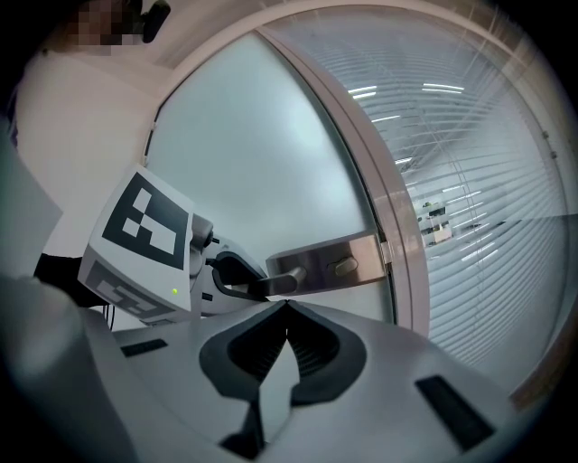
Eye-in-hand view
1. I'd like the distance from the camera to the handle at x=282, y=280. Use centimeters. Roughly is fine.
Around 15 cm.
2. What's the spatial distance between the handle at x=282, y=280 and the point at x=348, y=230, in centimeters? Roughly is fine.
Around 13 cm.
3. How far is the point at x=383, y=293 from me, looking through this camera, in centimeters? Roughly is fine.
Around 18 cm.
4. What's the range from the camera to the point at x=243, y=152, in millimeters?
Around 275 mm.
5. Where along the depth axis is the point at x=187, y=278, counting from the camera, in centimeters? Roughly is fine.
Around 7 cm.
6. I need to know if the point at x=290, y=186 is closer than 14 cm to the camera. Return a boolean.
False
